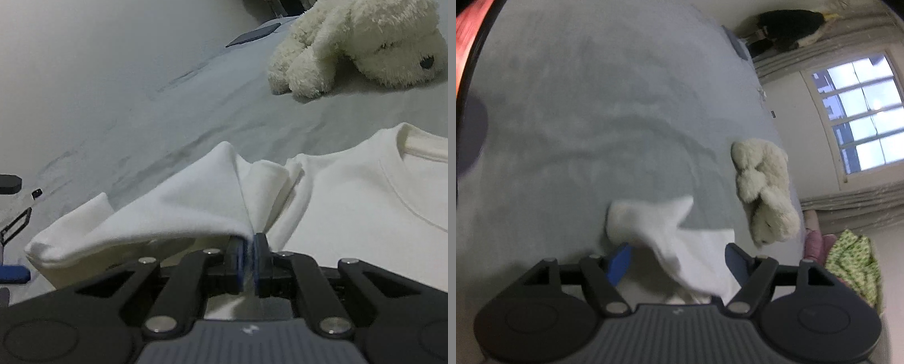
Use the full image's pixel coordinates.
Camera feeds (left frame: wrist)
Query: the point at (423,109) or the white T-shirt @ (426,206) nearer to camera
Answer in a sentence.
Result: Of the point at (423,109) and the white T-shirt @ (426,206), the one in front from the camera's view is the white T-shirt @ (426,206).
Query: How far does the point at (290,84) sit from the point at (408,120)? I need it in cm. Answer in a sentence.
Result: The estimated distance from the point at (290,84) to the point at (408,120) is 16.7cm.
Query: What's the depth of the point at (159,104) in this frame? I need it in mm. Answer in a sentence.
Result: The range from the camera to the point at (159,104) is 758mm.
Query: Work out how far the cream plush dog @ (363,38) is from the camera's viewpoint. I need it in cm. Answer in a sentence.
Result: Seen from the camera, the cream plush dog @ (363,38) lies at a depth of 25.0cm.
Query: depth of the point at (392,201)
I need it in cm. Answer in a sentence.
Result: In this image, the depth of the point at (392,201) is roughly 14.0cm.
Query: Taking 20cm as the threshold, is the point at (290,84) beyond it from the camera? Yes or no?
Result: yes
